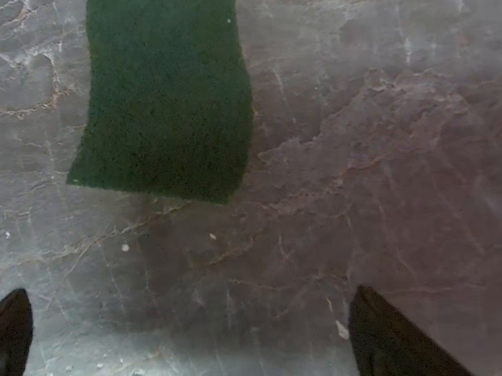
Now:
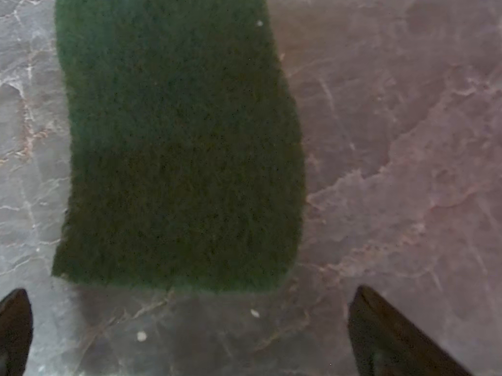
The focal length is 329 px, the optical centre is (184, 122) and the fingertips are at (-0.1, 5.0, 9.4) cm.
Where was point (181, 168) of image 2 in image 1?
[165, 111]
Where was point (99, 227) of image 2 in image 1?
[104, 147]
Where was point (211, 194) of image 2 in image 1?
[185, 131]
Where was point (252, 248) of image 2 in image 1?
[211, 170]
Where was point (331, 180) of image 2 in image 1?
[276, 143]
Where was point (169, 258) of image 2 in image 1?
[152, 170]
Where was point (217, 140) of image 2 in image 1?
[192, 95]
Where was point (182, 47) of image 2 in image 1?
[174, 31]
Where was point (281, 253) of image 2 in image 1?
[231, 177]
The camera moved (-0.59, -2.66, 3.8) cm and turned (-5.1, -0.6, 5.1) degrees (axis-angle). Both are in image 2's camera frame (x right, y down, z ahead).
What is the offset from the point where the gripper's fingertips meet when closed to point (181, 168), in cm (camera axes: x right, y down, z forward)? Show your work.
In image 1: (165, 111)
Lens distortion: small
Corrected for the turn = (165, 111) rotated by (5.1, 0.6, -5.1) degrees = (166, 83)
Shift in y = 83 - 168 = -85 px
Pixels from centre = 83 - 122 = -39 px
Depth = (focal length * move down - pixels from centre * move ahead) / shift = (329 * (-2.66) - (-39) * 3.8) / (-85) = (-875.14 - (-148.2)) / (-85) = -726.94 / (-85) = 8.6 cm
Right of the camera = (x - centre x) * depth / focal length = (181 - 184) * 8.6 / 329 = -0.1 cm
Down from the camera = (y - centre y) * depth / focal length = (168 - 122) * 8.6 / 329 = 1.2 cm
Offset = (right, down, depth) - fingertips = (-0.1, 1.2, 8.6) - (-0.1, 5.0, 9.4) = (0.0, -3.8, -0.8) cm
Is that point where the fingertips would close? no
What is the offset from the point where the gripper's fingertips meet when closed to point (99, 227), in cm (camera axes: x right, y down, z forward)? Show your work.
In image 1: (104, 147)
Lens distortion: small
Corrected for the turn = (104, 147) rotated by (5.1, 0.6, -5.1) degrees = (109, 124)
Shift in y = 124 - 227 = -103 px
Pixels from centre = 124 - 122 = 2 px
Depth = (focal length * move down - pixels from centre * move ahead) / shift = (329 * (-2.66) - 2 * 3.8) / (-103) = (-875.14 - 7.6) / (-103) = -882.74 / (-103) = 8.6 cm
Right of the camera = (x - centre x) * depth / focal length = (99 - 184) * 8.6 / 329 = -2.2 cm
Down from the camera = (y - centre y) * depth / focal length = (227 - 122) * 8.6 / 329 = 2.7 cm
Offset = (right, down, depth) - fingertips = (-2.2, 2.7, 8.6) - (-0.1, 5.0, 9.4) = (-2.1, -2.3, -0.8) cm
Is that point where the fingertips would close? no
